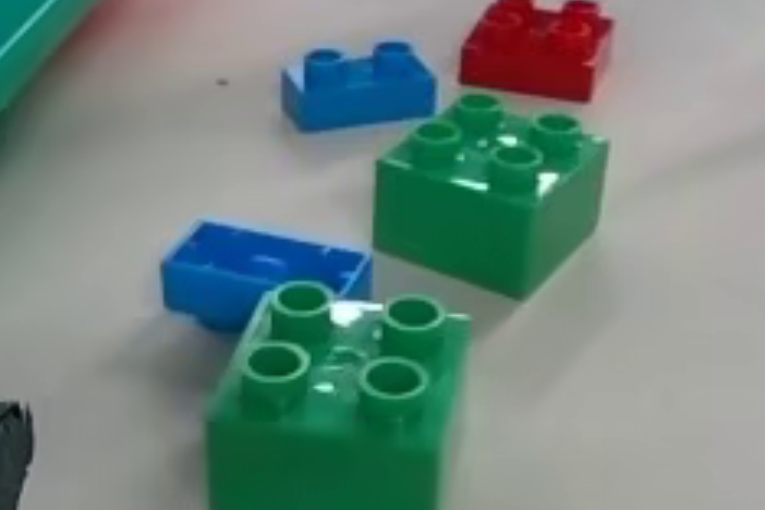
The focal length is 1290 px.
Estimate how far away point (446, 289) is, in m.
0.24
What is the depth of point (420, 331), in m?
0.19
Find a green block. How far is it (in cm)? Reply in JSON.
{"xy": [331, 420], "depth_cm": 17.8}
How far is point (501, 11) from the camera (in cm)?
31.6
